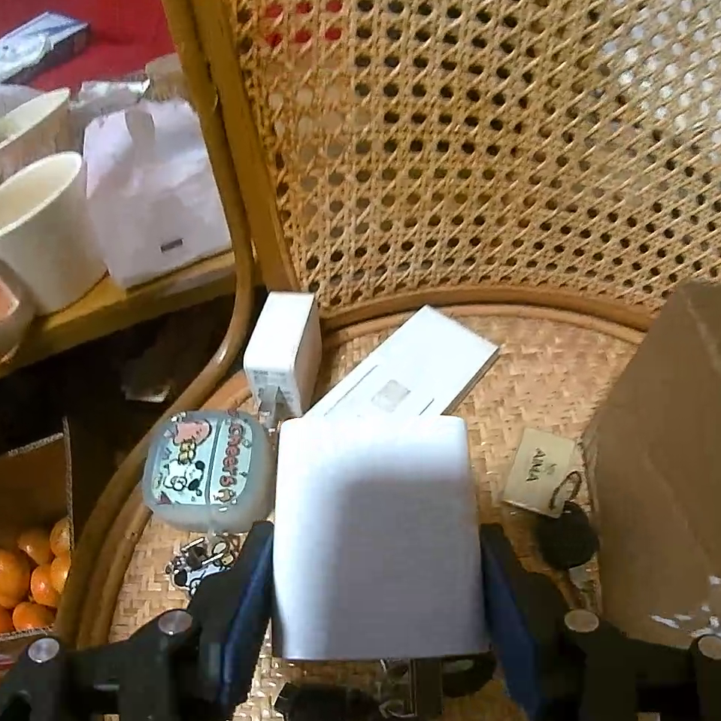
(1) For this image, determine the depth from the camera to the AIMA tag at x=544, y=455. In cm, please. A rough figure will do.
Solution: 22 centimeters.
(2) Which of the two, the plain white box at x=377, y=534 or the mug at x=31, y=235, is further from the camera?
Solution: The mug.
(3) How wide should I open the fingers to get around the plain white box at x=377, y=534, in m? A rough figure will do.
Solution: 0.05 meters.
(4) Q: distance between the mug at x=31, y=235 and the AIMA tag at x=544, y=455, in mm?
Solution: 333 millimeters.
